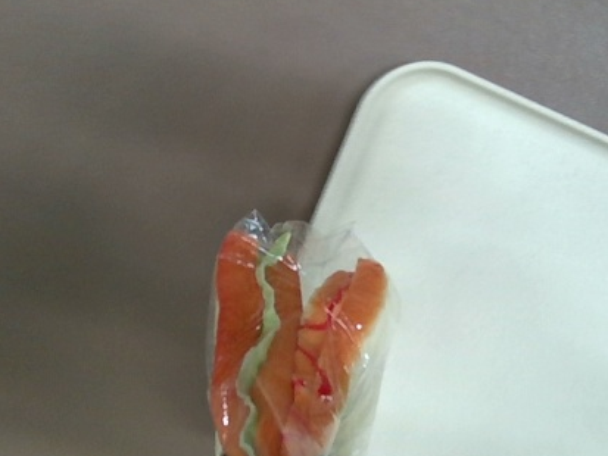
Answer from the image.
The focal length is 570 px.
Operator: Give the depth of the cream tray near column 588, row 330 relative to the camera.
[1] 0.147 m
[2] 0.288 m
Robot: [2] 0.288 m
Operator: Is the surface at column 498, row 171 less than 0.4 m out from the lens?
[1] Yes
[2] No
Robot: [1] Yes
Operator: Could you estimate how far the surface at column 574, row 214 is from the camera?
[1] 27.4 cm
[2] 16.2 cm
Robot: [1] 27.4 cm
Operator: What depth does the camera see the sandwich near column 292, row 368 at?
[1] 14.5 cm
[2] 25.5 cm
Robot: [1] 14.5 cm
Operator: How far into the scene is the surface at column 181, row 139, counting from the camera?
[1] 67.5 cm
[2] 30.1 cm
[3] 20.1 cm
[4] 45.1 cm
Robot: [2] 30.1 cm
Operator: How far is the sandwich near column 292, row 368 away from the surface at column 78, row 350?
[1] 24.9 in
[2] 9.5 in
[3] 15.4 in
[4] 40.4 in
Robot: [2] 9.5 in
